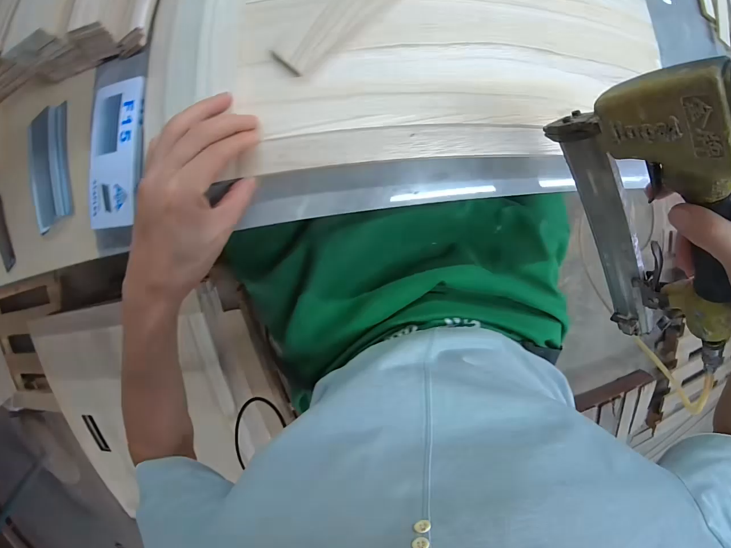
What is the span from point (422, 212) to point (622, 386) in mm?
1221

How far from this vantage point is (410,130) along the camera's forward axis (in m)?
0.24

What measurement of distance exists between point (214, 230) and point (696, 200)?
0.30 metres

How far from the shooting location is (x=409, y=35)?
22.8 cm

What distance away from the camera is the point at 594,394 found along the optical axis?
1.05 metres

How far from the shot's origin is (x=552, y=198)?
0.35 metres

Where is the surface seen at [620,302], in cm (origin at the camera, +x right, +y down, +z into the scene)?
(22.4, 2.9, 25.2)

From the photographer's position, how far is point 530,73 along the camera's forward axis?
23.8 centimetres

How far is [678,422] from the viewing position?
36.14 inches

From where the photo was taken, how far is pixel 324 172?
0.25 m

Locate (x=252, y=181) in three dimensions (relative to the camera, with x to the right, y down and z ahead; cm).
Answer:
(-8.3, -6.4, 23.8)

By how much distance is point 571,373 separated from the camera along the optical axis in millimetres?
1087

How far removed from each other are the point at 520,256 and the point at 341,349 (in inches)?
8.73

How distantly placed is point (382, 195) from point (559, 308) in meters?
0.27

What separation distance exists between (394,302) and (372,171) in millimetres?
142

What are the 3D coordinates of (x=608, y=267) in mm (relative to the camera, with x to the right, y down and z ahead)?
(201, -4, 243)

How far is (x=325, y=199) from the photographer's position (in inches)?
10.32
